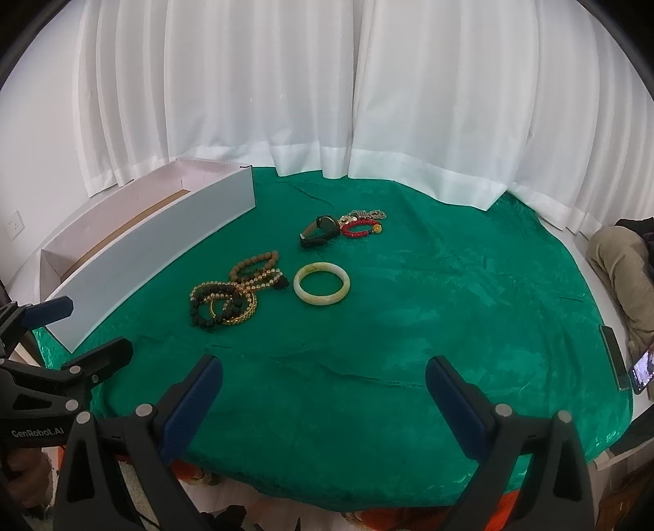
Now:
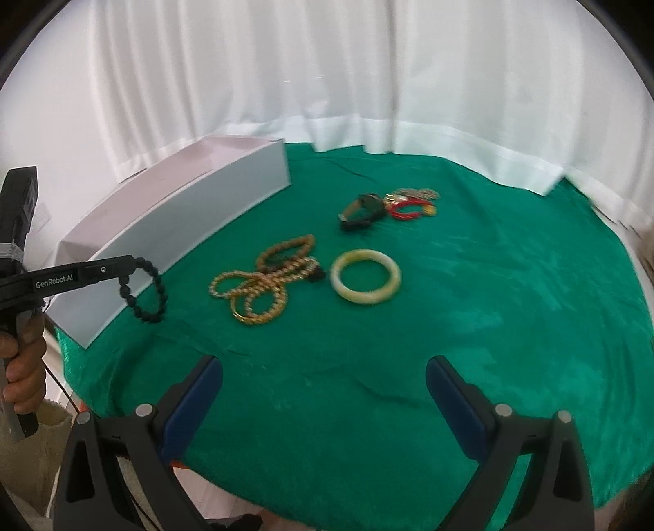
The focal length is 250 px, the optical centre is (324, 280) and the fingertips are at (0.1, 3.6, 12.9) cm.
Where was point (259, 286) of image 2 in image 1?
[234, 293]
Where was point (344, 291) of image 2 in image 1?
[305, 295]
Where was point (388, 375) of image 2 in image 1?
[344, 359]
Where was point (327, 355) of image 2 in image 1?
[293, 345]
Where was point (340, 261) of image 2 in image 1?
[300, 272]
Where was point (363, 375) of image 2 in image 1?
[323, 360]
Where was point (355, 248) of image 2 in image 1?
[313, 262]
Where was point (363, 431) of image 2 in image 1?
[327, 403]
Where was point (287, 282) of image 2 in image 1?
[257, 289]
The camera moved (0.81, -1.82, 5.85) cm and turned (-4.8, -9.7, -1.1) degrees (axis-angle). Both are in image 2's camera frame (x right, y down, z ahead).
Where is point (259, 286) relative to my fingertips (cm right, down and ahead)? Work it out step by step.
In image 1: (234, 293)
Lens distortion: too large to triangulate
Depth ≈ 28.1 cm
Right of the camera ≈ -7.5 cm
Down from the camera ≈ 0.7 cm
Offset = (right, down, depth) − fingertips = (-7.5, 0.7, 28.1) − (0.1, 3.6, 12.9) = (-7.6, -2.9, 15.2) cm
Between the fingers? no
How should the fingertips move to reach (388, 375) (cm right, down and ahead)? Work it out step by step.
In image 1: (344, 359)
Lens distortion: too large to triangulate
Depth ≈ 19.9 cm
Right of the camera ≈ 5.5 cm
Down from the camera ≈ 8.2 cm
Offset = (right, down, depth) − fingertips = (5.5, 8.2, 19.9) − (0.1, 3.6, 12.9) = (5.4, 4.6, 7.0) cm
Between the fingers? no
